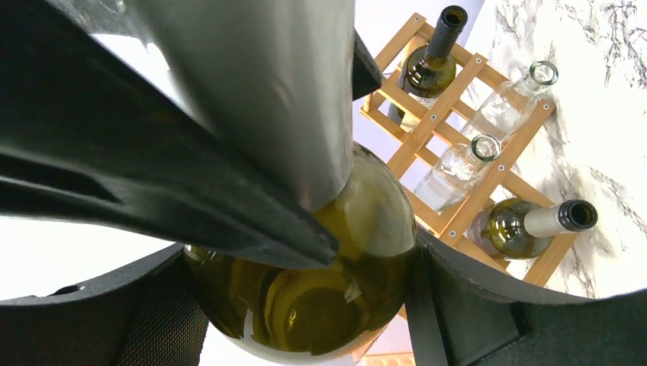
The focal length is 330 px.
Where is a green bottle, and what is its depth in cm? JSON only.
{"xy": [506, 229], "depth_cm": 37.9}
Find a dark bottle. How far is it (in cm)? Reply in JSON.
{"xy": [429, 64], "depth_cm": 42.7}
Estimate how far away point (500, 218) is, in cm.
38.7
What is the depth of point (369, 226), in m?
0.093
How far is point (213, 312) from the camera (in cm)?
9.4
